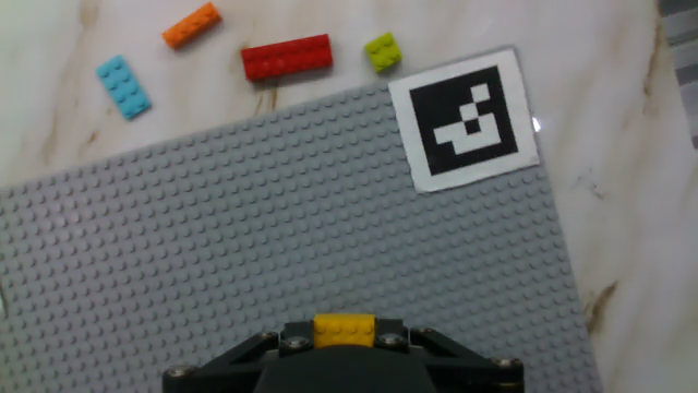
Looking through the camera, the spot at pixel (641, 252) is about 0.283m away.
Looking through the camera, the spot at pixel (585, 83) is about 0.277m away.
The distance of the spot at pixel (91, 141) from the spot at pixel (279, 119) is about 0.106m.
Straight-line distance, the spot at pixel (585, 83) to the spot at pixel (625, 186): 0.062m.
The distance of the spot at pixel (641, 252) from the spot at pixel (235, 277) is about 0.232m.
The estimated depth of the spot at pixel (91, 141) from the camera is 0.276m.
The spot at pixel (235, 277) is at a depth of 0.280m.
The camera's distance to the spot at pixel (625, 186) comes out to 0.281m.
